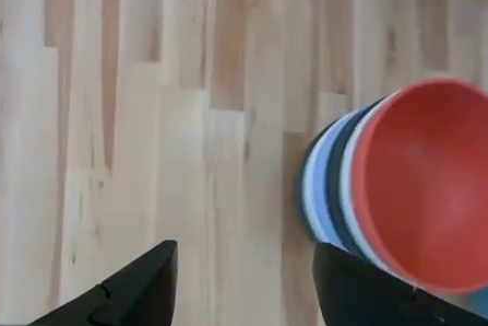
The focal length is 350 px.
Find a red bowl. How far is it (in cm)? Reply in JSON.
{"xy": [443, 174], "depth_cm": 31.1}
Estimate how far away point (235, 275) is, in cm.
37.4
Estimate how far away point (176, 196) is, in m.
0.367
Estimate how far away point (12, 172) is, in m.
0.336
